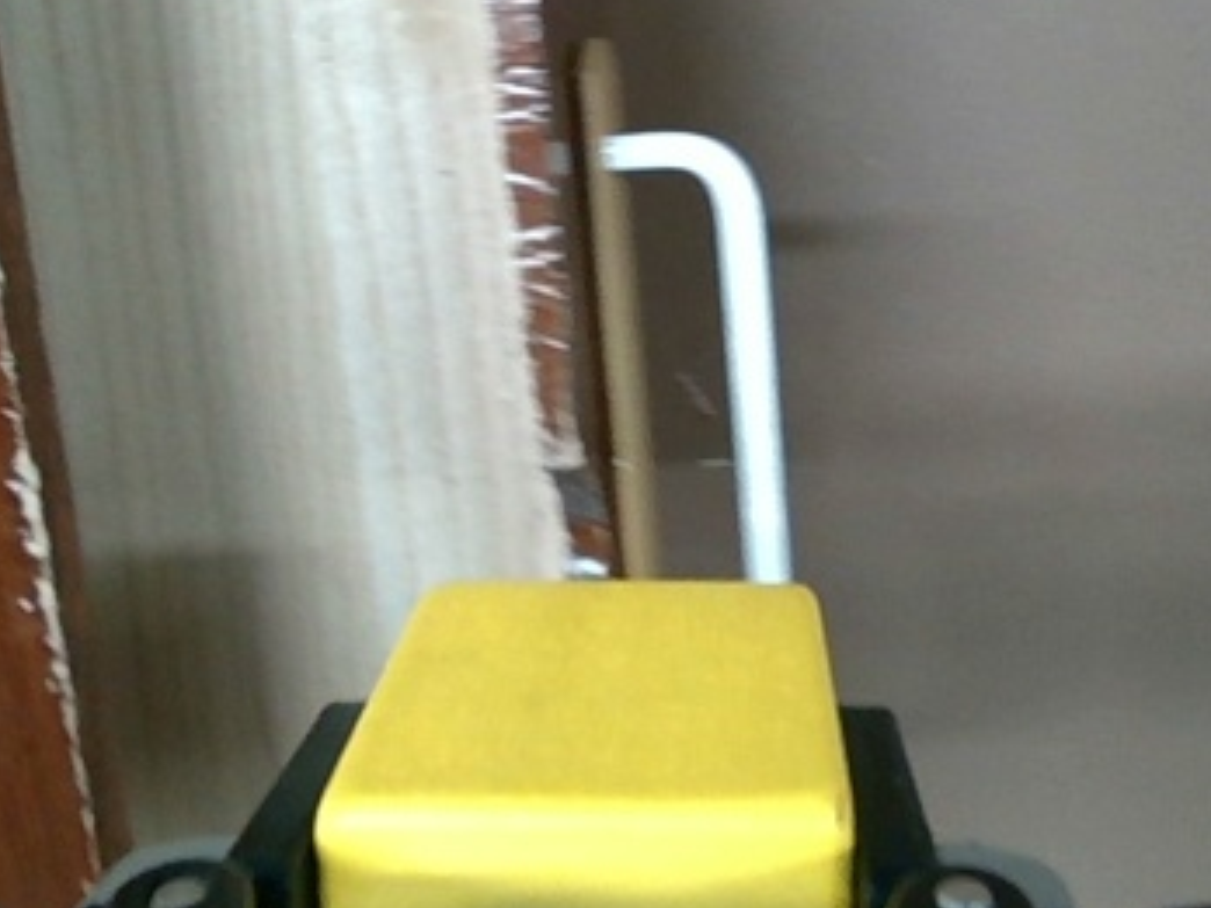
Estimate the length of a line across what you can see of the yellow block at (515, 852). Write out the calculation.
Physical span ~ 5.1 cm
Opposite edges: (318, 852), (854, 852)
Span in the image = 854 - 318 = 536 px
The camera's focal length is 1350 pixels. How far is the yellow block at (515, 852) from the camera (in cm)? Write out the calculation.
Depth = focal length * physical span / span in the image = 1350 * 5.1 / 536 = 12.8 cm
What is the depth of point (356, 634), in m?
0.333
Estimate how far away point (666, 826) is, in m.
0.129
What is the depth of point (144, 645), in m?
0.343
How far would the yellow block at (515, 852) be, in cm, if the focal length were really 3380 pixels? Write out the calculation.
Depth = focal length * physical span / span in the image = 3380 * 5.1 / 536 = 32.2 cm
